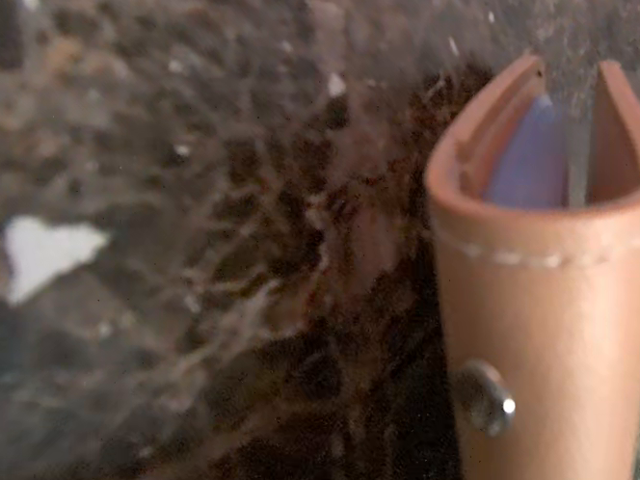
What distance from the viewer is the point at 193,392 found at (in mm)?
78

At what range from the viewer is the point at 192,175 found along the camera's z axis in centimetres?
7.7

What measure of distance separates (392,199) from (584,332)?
0.052 metres

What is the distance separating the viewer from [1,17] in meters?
0.066

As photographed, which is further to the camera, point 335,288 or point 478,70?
point 478,70

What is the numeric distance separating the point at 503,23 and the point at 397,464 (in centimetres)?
7.5

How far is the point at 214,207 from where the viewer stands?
0.079 meters

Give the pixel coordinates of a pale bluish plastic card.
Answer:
[524,159]

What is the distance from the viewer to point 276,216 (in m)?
0.084

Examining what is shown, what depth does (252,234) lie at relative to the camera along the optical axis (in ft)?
0.271

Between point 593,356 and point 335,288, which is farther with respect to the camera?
point 335,288

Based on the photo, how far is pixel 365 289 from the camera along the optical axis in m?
0.095

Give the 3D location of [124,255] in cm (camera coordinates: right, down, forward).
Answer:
(-1.7, 0.2, 7.3)

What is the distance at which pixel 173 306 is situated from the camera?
0.076 meters

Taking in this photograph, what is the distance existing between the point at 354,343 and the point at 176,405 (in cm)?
2.6

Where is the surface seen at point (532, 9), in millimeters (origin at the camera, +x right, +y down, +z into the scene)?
(42, -44, 125)
